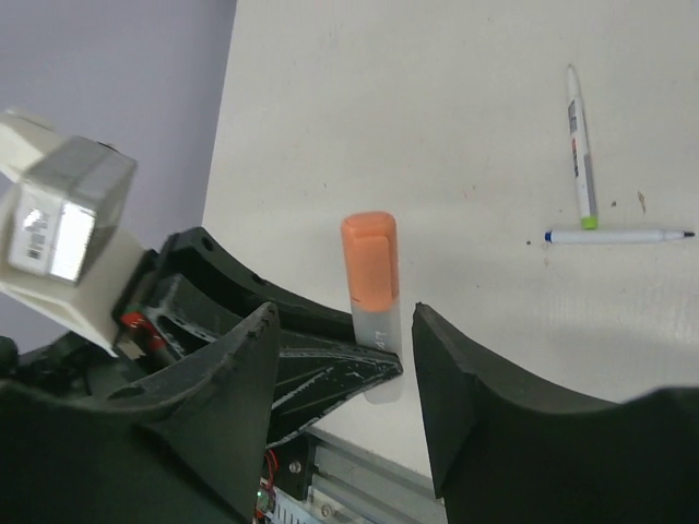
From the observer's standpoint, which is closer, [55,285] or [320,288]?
[55,285]

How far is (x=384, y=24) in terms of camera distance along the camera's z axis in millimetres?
476

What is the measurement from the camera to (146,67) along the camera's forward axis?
27.90 inches

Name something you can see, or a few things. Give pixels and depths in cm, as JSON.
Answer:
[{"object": "capped pen", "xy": [371, 274], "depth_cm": 18.6}]

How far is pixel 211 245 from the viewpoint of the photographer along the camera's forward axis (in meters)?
0.209

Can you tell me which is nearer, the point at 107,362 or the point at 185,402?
the point at 185,402

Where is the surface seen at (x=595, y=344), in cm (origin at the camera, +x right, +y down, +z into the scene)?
(16.8, 5.5, 29.0)

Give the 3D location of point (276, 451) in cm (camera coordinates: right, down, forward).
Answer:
(-8.6, 21.5, 48.8)

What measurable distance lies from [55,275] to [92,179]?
0.119 feet

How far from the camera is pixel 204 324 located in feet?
0.561

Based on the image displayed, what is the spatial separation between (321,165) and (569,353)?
0.341 meters

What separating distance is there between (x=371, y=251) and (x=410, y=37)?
1.181ft

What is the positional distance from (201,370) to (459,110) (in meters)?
0.370

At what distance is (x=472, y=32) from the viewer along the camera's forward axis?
394 mm

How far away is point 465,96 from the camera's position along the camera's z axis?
38.9cm

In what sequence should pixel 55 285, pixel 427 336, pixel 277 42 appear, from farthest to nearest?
1. pixel 277 42
2. pixel 55 285
3. pixel 427 336

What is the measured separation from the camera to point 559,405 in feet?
0.220

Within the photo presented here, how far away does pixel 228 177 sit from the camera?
2.183 feet
